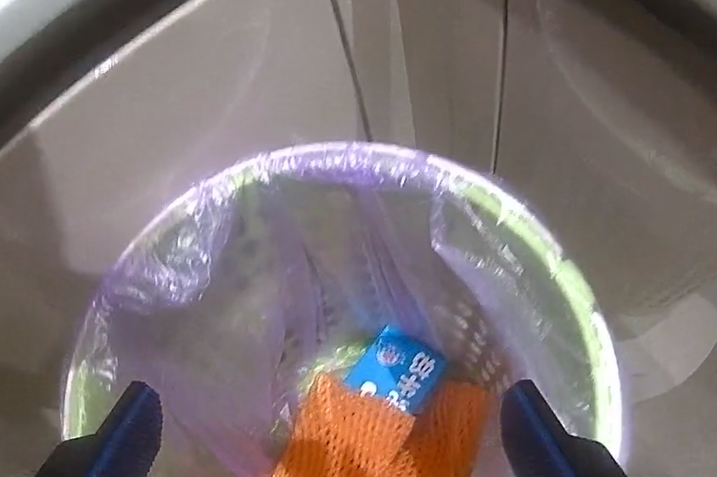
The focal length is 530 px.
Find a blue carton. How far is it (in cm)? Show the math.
Location: (400, 369)
Edges: (363, 351), (431, 395)
Size in the image = sqrt((431 - 363)^2 + (395 - 351)^2) = 81 px
Real size ≈ 6.9 cm
Distance = focal length * real size / size in the image = 530 * 6.9 / 81 = 45.1 cm
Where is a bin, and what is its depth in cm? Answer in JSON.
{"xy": [603, 365], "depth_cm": 19.8}
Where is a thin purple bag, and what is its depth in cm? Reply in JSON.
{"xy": [179, 272], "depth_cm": 27.4}
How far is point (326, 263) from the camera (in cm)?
33.1
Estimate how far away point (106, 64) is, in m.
0.198
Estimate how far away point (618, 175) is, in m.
0.205
